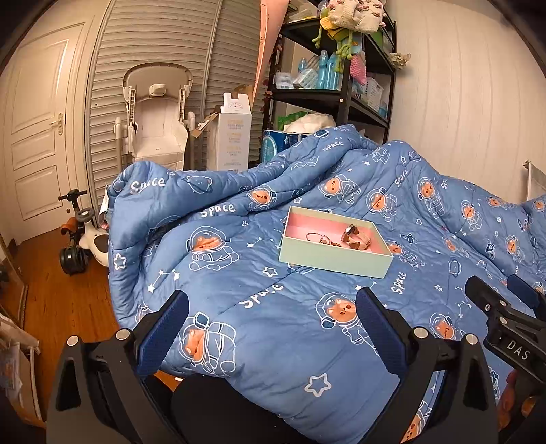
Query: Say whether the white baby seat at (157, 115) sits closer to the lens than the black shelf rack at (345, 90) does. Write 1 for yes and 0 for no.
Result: 0
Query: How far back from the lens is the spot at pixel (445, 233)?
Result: The spot at pixel (445, 233) sits about 50.7 centimetres away.
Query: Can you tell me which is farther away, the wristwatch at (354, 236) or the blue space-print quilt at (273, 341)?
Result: I think the wristwatch.
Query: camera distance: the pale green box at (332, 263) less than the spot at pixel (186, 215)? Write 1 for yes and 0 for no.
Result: 1
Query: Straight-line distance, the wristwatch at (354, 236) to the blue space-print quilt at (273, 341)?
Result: It comes to 32.4 centimetres.
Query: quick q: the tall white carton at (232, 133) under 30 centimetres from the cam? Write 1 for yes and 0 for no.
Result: 0
